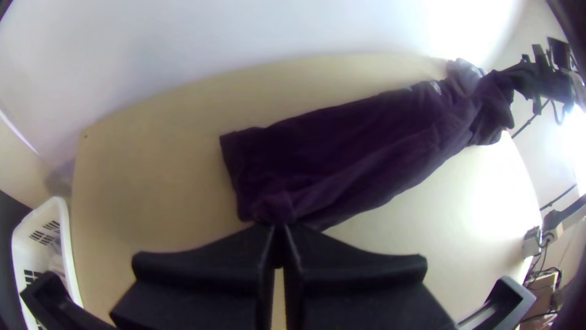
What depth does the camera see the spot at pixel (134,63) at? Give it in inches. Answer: 13.4 inches
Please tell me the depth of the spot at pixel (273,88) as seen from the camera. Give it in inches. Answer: 13.9 inches
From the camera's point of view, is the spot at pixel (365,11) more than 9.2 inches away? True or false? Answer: true
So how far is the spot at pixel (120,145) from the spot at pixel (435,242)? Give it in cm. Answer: 54.0 centimeters
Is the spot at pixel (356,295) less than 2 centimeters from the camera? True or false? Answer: false
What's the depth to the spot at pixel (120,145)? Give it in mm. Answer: 289 millimeters
